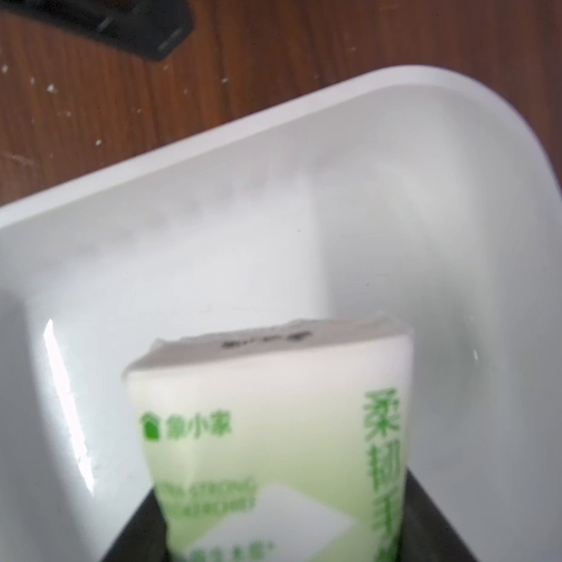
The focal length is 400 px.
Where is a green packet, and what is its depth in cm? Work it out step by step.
Location: (272, 413)
Opposite edges: (148, 464), (405, 464)
Span in the image = 405 − 148 = 257 px
Physical span ≈ 4.3 cm
Depth = focal length × physical span ÷ span in the image = 400 × 4.3 ÷ 257 = 6.7 cm
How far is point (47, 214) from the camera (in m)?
0.125
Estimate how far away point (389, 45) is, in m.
0.205
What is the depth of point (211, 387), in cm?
6.4
